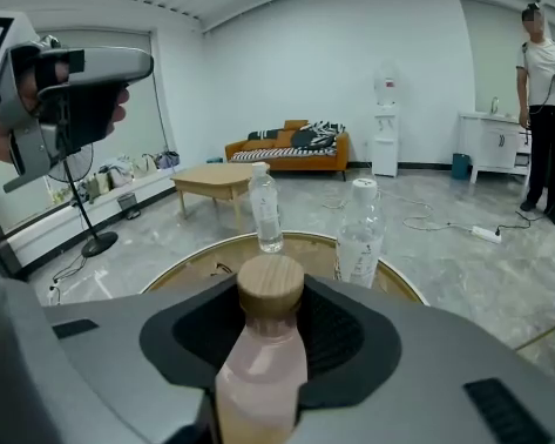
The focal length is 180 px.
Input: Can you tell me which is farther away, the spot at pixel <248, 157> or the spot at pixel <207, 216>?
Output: the spot at pixel <248, 157>
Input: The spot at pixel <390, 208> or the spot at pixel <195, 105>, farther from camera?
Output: the spot at pixel <195, 105>
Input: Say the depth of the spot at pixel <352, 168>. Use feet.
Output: 8.1ft
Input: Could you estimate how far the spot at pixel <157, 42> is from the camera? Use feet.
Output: 4.9ft
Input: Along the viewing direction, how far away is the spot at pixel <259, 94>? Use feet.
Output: 8.0ft
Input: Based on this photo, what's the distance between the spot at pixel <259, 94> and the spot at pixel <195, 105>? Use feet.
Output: 3.8ft
